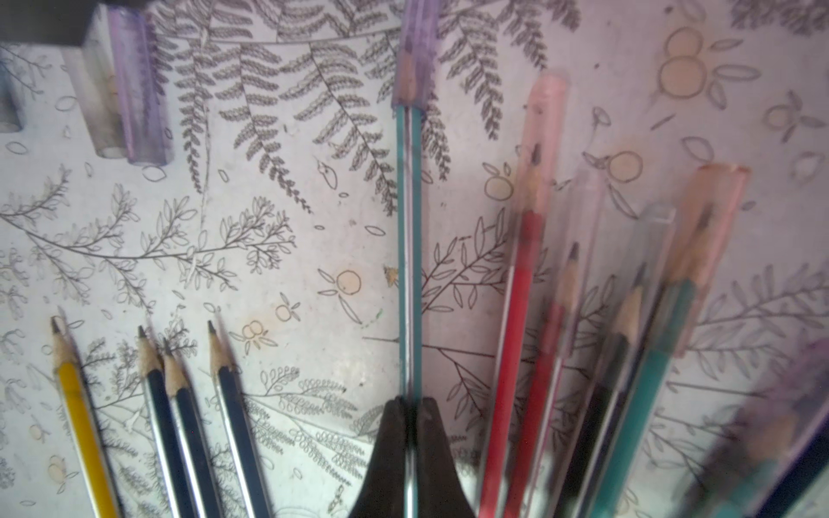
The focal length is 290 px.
The distance separating the yellow pencil from the fingertips is 5.7 inches.
